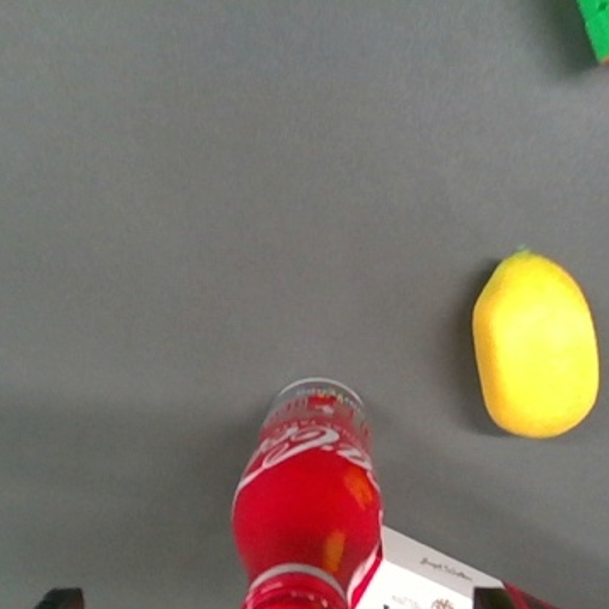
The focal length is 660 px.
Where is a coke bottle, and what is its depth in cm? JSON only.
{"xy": [307, 502], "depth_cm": 19.6}
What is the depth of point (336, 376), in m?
0.33
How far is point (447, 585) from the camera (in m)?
0.31
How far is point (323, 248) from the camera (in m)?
0.31
